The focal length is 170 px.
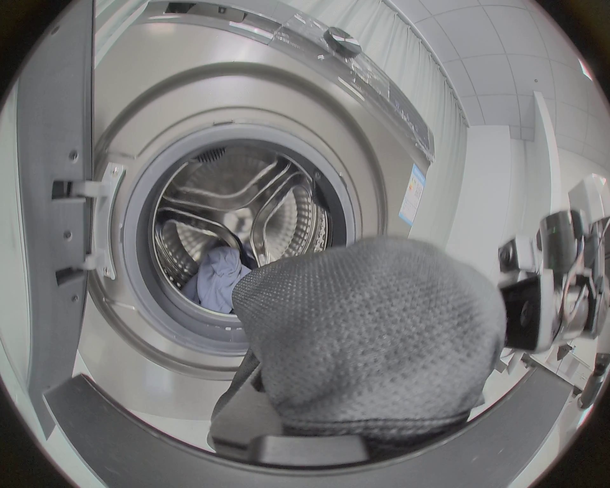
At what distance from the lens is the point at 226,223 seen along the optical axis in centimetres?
42.6

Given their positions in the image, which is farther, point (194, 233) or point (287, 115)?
point (194, 233)

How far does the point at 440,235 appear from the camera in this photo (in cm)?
160.8

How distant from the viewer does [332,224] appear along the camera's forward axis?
26.8cm

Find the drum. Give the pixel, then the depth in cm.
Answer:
(253, 197), 43.1 cm

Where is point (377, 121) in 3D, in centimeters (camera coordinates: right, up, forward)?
(11.1, 18.7, 20.3)

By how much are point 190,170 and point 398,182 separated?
488mm

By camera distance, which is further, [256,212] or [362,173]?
[256,212]

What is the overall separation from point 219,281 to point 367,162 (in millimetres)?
367

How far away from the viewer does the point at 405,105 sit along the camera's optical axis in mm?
218

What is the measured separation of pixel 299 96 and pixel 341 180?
123mm

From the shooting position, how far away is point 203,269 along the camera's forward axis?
34.6 cm

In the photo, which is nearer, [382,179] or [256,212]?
[382,179]

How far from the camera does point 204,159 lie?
0.182 metres

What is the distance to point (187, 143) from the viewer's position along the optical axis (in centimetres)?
12.7

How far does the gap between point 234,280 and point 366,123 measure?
0.382 meters

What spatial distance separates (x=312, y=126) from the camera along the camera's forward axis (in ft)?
0.595

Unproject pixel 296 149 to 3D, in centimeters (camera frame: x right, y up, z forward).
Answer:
(-1.0, 10.9, 17.6)
